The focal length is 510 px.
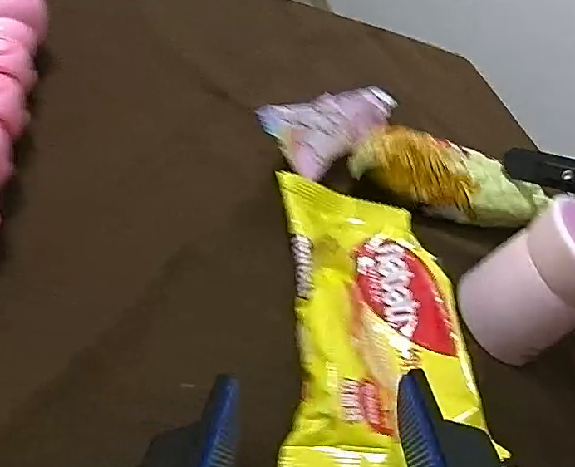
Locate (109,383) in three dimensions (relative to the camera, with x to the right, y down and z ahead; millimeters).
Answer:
(-51, 42, 136)

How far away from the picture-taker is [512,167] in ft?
0.831

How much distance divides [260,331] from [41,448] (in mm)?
81

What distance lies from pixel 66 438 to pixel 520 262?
18.2cm

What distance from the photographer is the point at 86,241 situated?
0.162 m

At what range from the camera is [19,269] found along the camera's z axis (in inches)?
5.72

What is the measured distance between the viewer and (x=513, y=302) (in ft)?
0.656

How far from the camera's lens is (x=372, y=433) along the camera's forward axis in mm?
148

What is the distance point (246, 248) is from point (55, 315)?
0.246 feet

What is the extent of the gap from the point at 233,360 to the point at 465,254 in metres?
0.140

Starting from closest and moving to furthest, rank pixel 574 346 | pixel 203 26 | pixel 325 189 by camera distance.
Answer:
pixel 325 189 < pixel 574 346 < pixel 203 26

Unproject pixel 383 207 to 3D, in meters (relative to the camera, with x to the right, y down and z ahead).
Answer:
(0.041, -0.011, 0.217)

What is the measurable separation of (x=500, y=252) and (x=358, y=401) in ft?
0.348

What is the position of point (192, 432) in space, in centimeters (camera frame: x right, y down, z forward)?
(-1.8, 3.7, 9.1)

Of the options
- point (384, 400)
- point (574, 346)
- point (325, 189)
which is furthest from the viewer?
point (574, 346)

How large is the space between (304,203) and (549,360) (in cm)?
14.4

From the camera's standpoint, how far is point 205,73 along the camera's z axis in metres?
0.248

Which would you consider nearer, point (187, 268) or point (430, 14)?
point (187, 268)

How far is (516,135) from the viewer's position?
1.257 ft

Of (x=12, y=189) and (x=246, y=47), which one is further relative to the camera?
(x=246, y=47)

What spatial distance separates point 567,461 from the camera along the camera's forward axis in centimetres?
18.4

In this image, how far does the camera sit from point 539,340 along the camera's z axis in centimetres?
19.9

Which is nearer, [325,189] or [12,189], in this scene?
[12,189]
